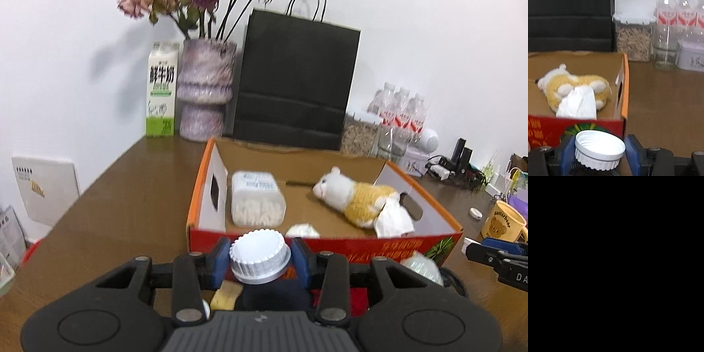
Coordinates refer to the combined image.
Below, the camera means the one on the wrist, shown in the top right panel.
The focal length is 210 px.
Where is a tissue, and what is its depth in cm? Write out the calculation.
Position in the image: (579, 102)
Endpoints: (560, 101), (595, 102)
Size in pixels = sqrt((595 - 560)^2 + (102 - 101)^2) = 35 px
True size ≈ 5.0 cm
Depth = focal length * true size / size in pixels = 210 * 5.0 / 35 = 30.0 cm
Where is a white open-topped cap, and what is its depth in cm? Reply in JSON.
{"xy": [600, 148], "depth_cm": 13.0}
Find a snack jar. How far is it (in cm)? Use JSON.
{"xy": [633, 36], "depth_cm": 54.8}
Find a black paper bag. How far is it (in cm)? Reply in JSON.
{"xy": [570, 0], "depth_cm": 52.8}
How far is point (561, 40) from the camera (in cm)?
57.6
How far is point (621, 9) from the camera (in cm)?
62.3
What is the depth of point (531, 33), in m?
0.582
